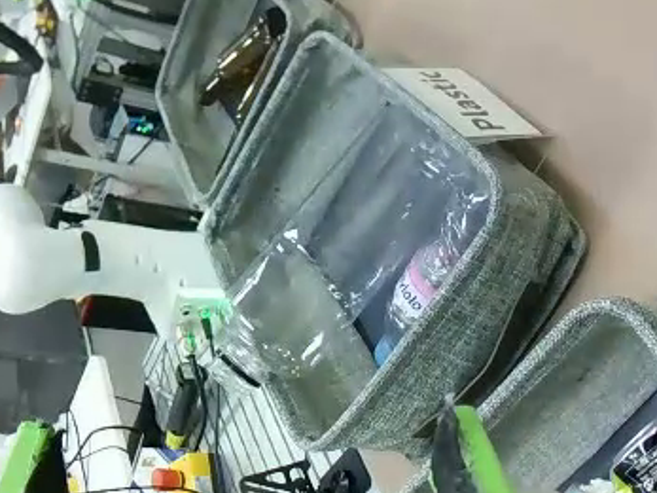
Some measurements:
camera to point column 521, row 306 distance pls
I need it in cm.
40.6

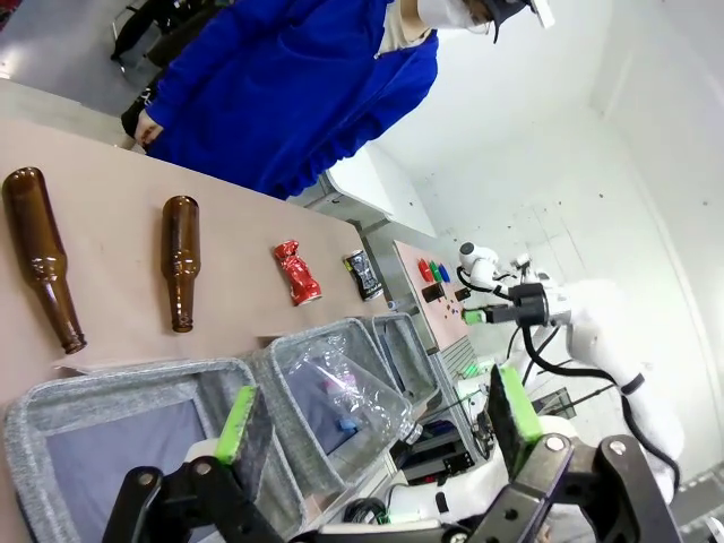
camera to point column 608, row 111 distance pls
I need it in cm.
278.4

